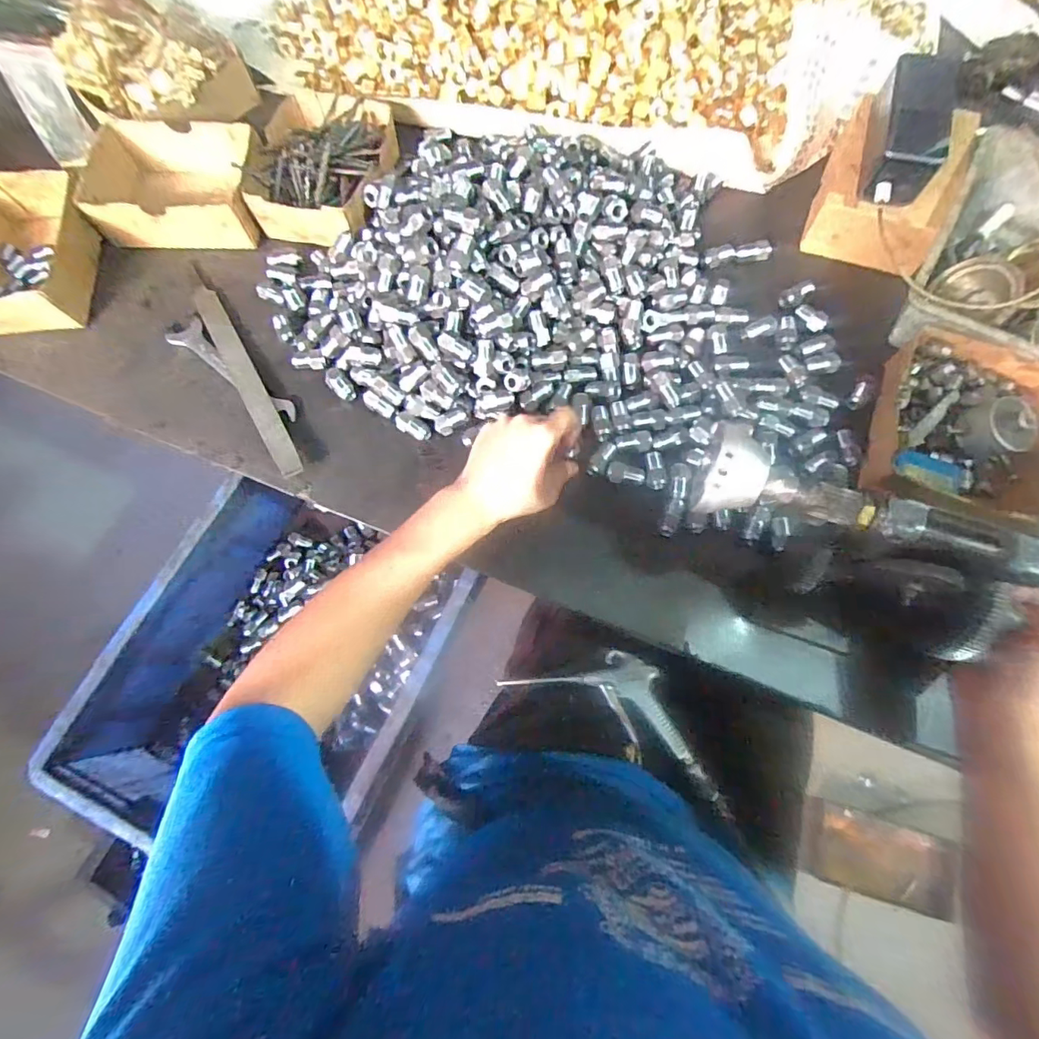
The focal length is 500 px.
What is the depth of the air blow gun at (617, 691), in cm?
53.1
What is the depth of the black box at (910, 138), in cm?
48.2
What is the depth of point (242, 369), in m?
0.51
